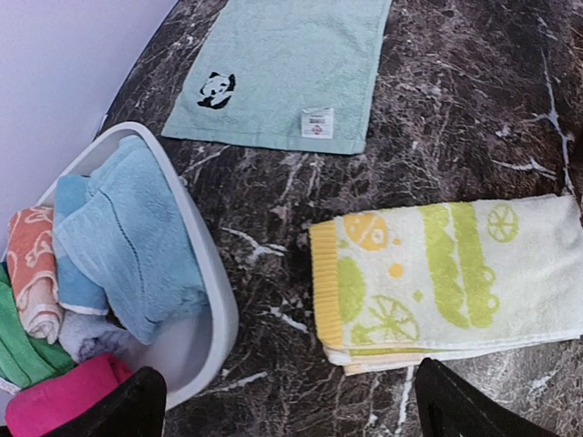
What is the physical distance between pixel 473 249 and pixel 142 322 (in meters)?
0.262

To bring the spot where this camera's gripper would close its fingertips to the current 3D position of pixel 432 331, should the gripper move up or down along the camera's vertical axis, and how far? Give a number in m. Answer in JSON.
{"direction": "down", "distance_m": 0.030}

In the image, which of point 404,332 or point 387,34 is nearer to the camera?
point 404,332

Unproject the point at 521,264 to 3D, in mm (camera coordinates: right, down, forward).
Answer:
(187, 35, 195)

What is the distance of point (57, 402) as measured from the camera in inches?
8.45

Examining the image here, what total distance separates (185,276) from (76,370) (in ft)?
0.588

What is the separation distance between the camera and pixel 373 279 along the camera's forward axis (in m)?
0.230

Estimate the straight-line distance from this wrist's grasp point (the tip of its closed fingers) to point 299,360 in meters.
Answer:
0.171

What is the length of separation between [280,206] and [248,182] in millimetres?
44

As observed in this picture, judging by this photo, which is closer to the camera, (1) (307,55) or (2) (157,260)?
(2) (157,260)

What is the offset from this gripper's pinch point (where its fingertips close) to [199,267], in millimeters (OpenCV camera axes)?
(-60, -21, 118)

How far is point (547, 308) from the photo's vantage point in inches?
6.89

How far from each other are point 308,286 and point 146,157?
18.0 centimetres

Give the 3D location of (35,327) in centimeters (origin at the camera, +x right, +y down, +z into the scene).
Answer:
(-24.2, 10.5, 22.6)

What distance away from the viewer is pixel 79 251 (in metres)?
0.235

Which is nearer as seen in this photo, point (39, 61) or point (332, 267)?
point (332, 267)

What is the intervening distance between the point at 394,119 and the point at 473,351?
218 millimetres

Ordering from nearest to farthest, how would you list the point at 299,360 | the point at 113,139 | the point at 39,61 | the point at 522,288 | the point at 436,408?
1. the point at 436,408
2. the point at 522,288
3. the point at 299,360
4. the point at 113,139
5. the point at 39,61

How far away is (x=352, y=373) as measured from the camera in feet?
0.739

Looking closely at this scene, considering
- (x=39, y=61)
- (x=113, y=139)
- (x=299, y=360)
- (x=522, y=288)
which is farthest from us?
(x=39, y=61)

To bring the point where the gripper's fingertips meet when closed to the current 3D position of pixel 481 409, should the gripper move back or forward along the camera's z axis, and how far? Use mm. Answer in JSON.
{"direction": "back", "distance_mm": 36}

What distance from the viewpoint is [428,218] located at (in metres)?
0.221

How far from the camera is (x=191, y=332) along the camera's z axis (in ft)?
0.924

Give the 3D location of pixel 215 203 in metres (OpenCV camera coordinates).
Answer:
(-0.070, -0.017, 0.315)

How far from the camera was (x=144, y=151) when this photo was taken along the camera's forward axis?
0.826ft

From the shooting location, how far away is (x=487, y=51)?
263 mm

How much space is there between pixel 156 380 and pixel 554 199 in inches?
12.13
